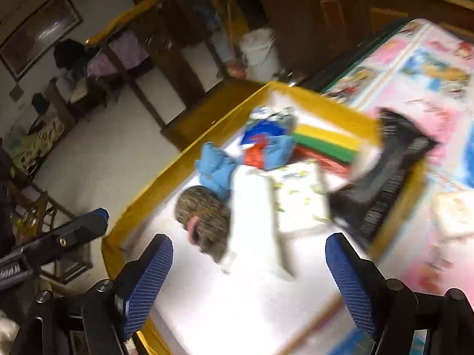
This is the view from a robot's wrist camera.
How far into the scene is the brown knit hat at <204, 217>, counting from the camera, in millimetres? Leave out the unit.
231
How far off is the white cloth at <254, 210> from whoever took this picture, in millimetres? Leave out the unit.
222
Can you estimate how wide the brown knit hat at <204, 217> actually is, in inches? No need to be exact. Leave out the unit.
2
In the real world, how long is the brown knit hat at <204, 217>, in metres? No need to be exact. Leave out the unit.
0.07
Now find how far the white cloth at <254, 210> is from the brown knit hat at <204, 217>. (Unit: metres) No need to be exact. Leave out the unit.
0.05
